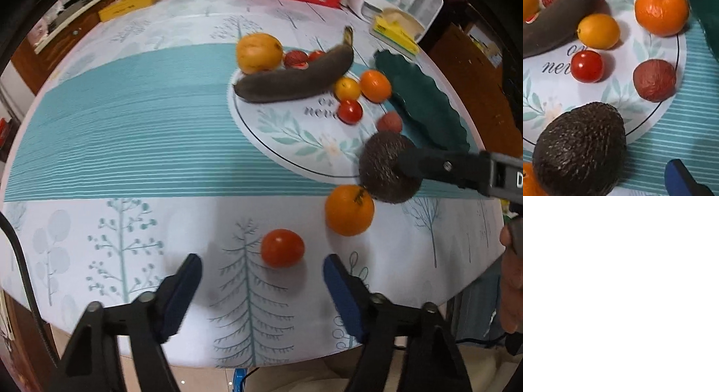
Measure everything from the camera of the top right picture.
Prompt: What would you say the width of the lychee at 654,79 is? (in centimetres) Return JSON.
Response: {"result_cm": 3.2}

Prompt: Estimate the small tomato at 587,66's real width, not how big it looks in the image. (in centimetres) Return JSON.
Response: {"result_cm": 2.7}

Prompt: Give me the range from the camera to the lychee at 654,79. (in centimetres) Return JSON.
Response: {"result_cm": 14.8}

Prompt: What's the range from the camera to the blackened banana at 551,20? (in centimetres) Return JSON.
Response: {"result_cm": 17.9}

